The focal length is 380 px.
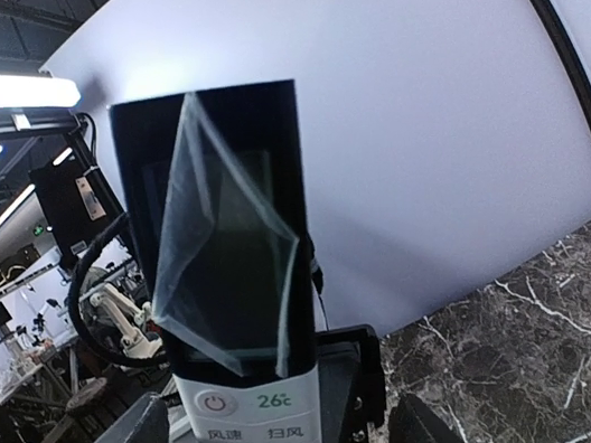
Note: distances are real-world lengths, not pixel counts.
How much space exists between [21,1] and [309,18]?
303.7cm

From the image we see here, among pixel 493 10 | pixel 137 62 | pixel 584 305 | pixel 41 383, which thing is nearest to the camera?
pixel 584 305

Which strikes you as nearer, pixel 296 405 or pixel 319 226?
pixel 296 405

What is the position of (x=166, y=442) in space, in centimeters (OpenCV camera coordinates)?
(-3.5, 6.1, 9.0)

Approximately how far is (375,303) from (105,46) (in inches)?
31.67

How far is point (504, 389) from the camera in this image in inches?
17.34

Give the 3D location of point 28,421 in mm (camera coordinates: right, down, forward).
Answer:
(-2292, 1745, 2445)

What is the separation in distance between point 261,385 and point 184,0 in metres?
0.80

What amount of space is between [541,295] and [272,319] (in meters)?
0.66

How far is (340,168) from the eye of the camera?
722 mm

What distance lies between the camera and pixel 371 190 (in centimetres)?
72.5

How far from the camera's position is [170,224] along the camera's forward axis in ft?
0.23

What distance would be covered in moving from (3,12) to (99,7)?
0.97m

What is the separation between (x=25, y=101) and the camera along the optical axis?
55.4cm

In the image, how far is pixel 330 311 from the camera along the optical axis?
2.601 feet

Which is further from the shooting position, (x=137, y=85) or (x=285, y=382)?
(x=137, y=85)

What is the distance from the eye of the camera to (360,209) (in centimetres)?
73.6

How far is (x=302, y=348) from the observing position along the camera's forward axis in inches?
3.02

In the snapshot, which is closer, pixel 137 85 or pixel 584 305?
pixel 584 305

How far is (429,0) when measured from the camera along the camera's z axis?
0.62 m

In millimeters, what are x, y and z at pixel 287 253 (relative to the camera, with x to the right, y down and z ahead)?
(-2, 6, 70)

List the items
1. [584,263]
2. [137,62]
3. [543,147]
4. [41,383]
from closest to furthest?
[584,263] → [543,147] → [137,62] → [41,383]

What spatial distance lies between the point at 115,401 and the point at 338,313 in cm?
177.8
